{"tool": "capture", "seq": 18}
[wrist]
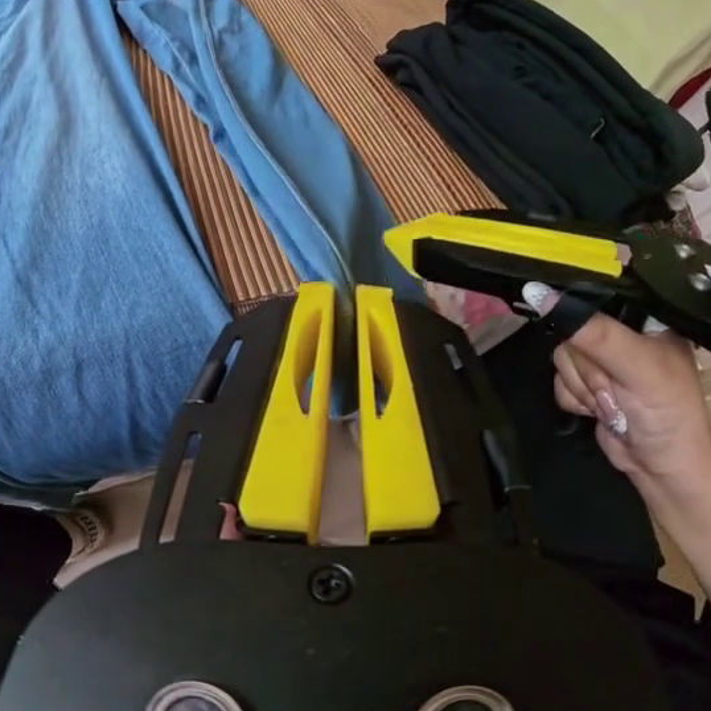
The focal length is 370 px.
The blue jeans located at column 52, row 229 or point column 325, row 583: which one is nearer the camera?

point column 325, row 583

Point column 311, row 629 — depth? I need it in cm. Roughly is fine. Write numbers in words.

five centimetres

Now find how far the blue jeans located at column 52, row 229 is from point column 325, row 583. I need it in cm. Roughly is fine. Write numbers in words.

twenty-seven centimetres

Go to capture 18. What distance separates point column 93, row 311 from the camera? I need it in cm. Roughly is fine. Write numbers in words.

nineteen centimetres

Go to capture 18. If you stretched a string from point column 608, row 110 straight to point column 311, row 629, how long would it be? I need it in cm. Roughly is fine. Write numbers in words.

forty-seven centimetres

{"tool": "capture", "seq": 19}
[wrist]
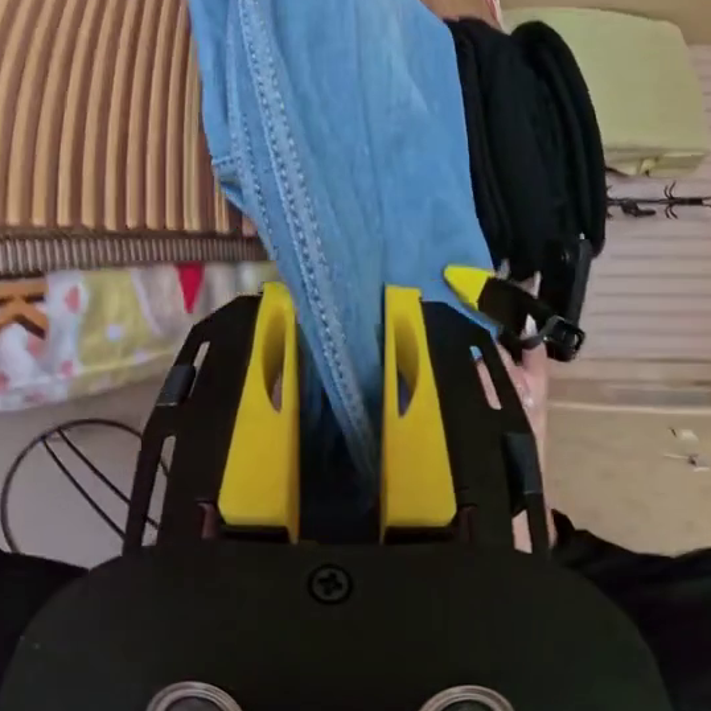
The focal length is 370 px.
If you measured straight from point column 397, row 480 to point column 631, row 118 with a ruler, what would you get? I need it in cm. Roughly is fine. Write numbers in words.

two hundred thirty-one centimetres

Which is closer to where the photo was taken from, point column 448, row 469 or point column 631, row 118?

point column 448, row 469

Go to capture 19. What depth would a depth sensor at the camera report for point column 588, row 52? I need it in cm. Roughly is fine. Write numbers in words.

one hundred thirty-three centimetres

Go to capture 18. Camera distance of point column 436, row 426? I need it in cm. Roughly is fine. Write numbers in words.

eight centimetres

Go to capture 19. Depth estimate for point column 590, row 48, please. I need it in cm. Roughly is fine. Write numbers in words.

one hundred thirty-two centimetres

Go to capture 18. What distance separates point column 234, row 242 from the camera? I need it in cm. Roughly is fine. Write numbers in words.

twenty-four centimetres

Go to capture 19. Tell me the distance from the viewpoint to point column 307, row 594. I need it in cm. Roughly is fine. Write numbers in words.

five centimetres

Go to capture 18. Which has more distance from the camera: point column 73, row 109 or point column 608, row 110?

point column 608, row 110

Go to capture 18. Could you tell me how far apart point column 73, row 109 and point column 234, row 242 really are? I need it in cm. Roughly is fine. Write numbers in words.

twenty centimetres

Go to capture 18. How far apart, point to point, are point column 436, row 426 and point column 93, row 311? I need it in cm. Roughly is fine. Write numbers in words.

twenty-one centimetres

